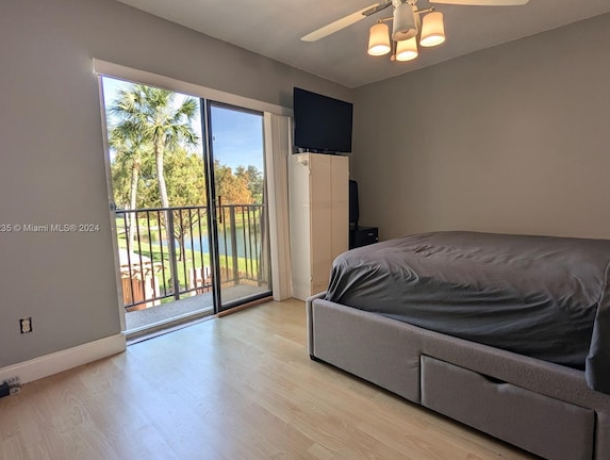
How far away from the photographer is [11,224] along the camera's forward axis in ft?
6.17

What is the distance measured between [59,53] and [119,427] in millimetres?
2200

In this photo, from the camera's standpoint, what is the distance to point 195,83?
268 cm

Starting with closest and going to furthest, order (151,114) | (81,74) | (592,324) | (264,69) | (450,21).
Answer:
(592,324) < (81,74) < (450,21) < (264,69) < (151,114)

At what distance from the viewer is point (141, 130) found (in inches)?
174

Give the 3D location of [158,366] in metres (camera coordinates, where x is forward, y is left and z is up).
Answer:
(2.14, 0.98, -0.91)

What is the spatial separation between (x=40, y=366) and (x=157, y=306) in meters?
1.50

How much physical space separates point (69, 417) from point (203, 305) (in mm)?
1823

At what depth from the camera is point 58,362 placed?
2.07 m

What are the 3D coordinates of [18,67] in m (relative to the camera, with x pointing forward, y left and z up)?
(1.87, 1.67, 0.94)

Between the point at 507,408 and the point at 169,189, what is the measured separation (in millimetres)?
4697

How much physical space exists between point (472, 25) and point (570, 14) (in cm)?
72

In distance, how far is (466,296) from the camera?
1515 mm

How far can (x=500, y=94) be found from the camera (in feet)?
10.2

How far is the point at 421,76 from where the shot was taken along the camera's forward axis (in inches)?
142

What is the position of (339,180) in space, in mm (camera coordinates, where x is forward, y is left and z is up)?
(3535, -372, 542)

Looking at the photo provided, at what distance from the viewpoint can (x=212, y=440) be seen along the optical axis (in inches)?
58.4

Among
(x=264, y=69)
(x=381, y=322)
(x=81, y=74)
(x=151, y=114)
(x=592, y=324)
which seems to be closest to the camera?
(x=592, y=324)

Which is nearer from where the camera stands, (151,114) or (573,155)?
(573,155)

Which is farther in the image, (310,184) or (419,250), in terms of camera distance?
(310,184)

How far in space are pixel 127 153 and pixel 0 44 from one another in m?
2.78

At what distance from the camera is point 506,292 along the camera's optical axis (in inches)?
55.7

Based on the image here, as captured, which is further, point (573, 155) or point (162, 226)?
point (162, 226)
